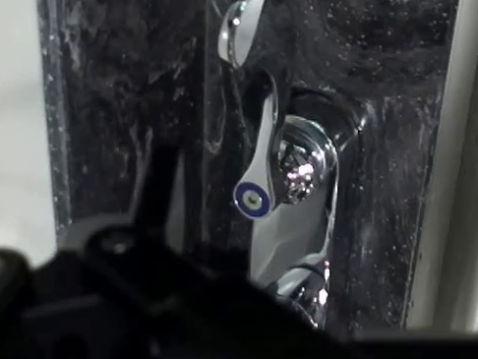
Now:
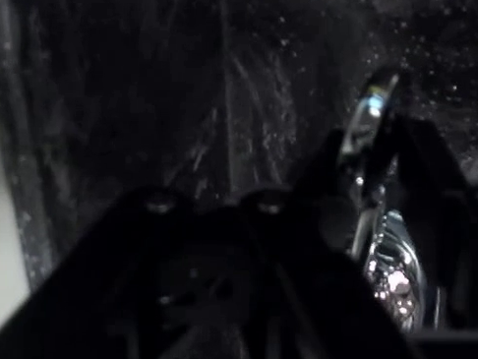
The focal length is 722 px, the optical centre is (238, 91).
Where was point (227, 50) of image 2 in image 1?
out of view
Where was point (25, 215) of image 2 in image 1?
[49, 77]
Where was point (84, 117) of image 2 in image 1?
[93, 18]
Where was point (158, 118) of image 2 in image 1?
[148, 33]
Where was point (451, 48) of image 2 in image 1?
[362, 5]
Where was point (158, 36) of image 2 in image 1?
out of view
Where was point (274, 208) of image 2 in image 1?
on the gripper
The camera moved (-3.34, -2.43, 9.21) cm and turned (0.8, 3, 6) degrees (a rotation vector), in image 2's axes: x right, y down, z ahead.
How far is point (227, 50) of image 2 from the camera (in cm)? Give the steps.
In image 1: out of view, so can't triangulate
Estimated depth ~ 26.1 cm
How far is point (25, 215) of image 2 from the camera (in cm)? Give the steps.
In image 1: (49, 77)
Lens distortion: small
Without the rotation = (49, 77) rotated by (-0.8, -3, -6) degrees = (8, 109)
Disparity in y = 109 - 215 = -106 px
Pixels from centre = 109 - 91 = 18 px
Depth = (focal length * move down - pixels from centre * move ahead) / disparity = (722 * (-2.43) - 18 * 9.21) / (-106) = (-1754.46 - 165.78) / (-106) = -1920.24 / (-106) = 18.1 cm
